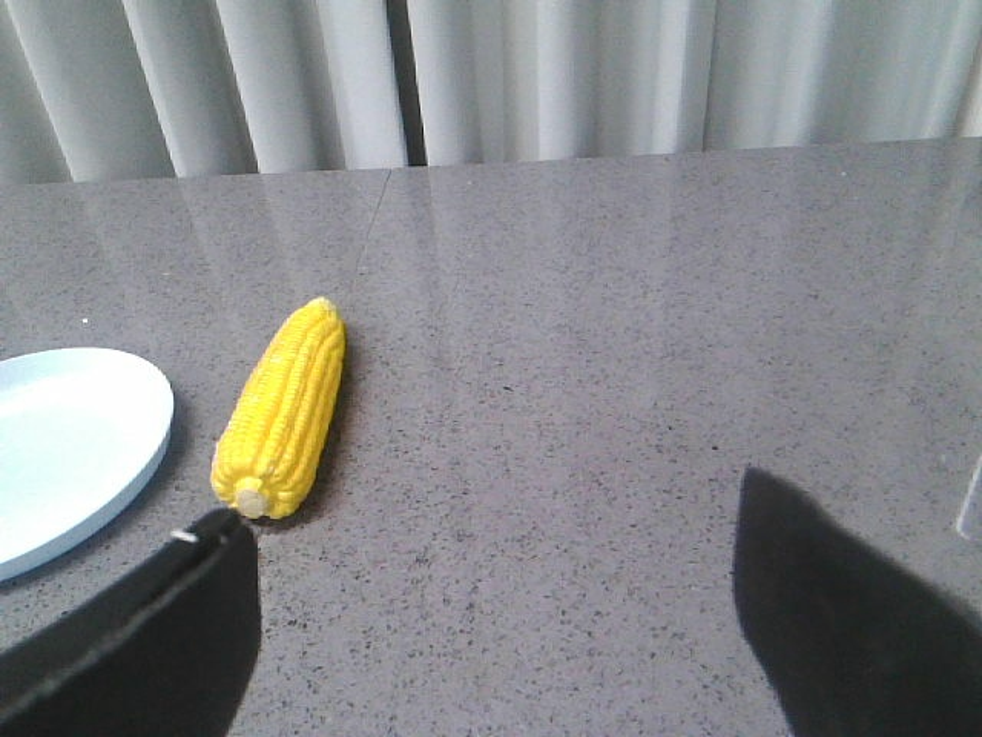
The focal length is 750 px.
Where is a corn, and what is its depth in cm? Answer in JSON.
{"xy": [270, 444], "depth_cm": 36.9}
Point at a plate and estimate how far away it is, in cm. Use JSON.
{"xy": [86, 413], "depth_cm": 46.4}
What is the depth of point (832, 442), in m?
0.408
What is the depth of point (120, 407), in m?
0.462
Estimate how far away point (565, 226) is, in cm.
63.5
